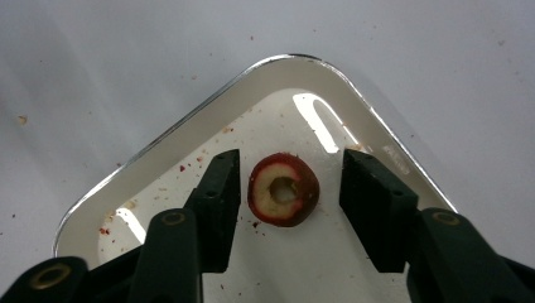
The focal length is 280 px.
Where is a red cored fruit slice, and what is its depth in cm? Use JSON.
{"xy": [283, 193], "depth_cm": 10.6}
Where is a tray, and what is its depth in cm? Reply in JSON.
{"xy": [292, 109], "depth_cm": 12.6}
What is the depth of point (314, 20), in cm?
13.1
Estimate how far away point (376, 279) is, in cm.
11.4
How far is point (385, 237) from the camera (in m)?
0.07
